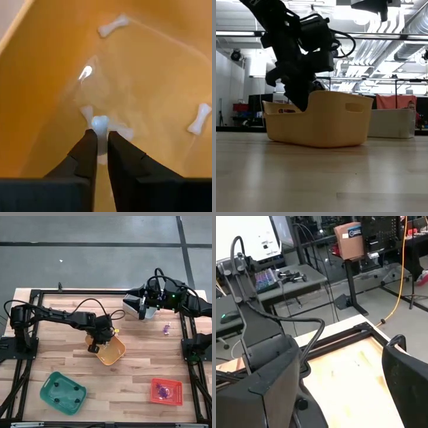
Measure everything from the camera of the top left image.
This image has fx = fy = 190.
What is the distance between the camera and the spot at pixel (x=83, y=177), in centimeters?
5.7 cm, roughly.

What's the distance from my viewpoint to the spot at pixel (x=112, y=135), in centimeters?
The depth is 9.7 cm.

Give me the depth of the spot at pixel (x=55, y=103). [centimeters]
It's roughly 14.6 cm from the lens.

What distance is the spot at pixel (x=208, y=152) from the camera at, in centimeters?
Approximately 14.5 cm.

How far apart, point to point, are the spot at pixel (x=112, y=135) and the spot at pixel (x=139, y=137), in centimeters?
Roughly 6.0 cm in a straight line.

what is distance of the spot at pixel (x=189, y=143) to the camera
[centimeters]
Maybe 15.5 cm.

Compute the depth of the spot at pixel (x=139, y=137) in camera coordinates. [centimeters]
Around 15.1 cm.

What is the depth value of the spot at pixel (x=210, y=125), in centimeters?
I'd estimate 15.4 cm.

